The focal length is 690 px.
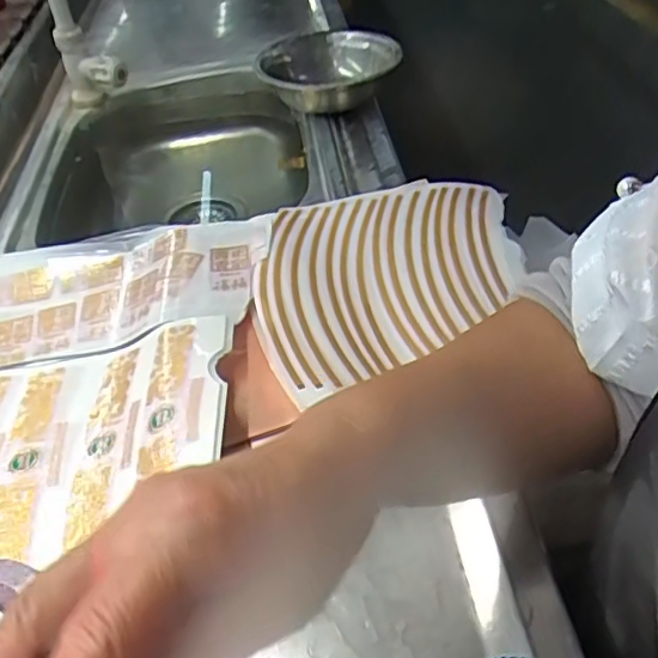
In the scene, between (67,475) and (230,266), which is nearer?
(67,475)

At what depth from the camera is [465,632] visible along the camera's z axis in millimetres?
351

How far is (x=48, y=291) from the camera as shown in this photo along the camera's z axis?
0.606m

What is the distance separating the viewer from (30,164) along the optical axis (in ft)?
2.864

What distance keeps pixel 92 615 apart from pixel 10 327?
18.22 inches

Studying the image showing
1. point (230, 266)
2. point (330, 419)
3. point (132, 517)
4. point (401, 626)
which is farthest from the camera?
point (230, 266)

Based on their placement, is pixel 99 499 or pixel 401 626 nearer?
pixel 401 626

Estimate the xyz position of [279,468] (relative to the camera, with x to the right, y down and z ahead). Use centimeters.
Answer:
(-1.6, 4.4, 21.8)

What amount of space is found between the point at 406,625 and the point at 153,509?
0.202 m

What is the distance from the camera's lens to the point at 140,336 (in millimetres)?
529

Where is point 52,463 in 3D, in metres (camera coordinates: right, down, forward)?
(-0.184, 0.089, 0.459)

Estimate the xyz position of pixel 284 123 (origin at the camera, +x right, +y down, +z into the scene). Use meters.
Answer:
(-0.060, -0.273, 0.918)

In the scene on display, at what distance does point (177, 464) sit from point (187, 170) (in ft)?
1.772

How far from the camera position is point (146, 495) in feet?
0.676

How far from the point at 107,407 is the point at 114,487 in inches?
3.05

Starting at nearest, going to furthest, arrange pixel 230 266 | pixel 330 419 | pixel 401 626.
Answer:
pixel 330 419, pixel 401 626, pixel 230 266

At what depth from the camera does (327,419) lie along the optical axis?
256mm

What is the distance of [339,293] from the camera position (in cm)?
52.9

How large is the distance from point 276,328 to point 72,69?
694 mm

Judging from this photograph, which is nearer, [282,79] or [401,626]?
[401,626]

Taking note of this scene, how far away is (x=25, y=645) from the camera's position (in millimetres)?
190

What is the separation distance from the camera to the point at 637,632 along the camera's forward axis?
0.971 ft

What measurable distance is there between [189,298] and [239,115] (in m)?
0.565
